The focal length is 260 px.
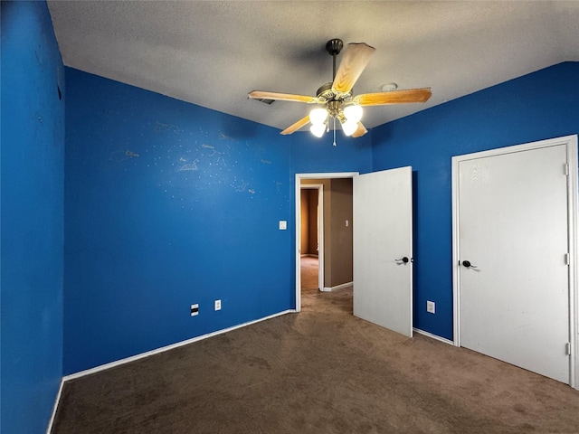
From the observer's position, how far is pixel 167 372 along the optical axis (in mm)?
2275

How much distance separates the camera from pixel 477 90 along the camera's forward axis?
8.42 ft

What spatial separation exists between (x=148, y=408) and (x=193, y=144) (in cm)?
234

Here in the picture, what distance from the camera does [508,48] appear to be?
1.90m

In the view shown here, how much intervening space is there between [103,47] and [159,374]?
260 centimetres

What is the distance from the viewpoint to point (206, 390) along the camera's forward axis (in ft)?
6.68

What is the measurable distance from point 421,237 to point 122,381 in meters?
3.24

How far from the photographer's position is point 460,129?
8.92 ft

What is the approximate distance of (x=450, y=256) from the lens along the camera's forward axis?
9.22ft

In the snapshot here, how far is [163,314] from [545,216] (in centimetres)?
357

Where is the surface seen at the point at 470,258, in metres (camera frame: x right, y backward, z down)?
(1.83, -2.65, 0.41)

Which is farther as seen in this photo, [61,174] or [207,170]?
[207,170]

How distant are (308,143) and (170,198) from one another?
1.98 metres

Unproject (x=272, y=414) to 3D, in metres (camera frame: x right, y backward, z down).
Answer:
(-0.11, -1.78, 1.34)

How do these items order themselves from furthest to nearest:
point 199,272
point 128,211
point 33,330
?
1. point 199,272
2. point 128,211
3. point 33,330

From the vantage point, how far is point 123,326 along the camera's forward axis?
7.87 ft

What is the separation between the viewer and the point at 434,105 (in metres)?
2.91

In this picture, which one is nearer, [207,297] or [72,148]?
[72,148]

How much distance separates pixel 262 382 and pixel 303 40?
259 centimetres

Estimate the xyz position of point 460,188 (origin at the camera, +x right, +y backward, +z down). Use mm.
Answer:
(1763, -2719, -295)

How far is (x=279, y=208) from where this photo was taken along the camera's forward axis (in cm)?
359

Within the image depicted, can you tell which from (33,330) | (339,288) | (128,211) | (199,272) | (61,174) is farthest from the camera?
(339,288)

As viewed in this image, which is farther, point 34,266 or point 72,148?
point 72,148
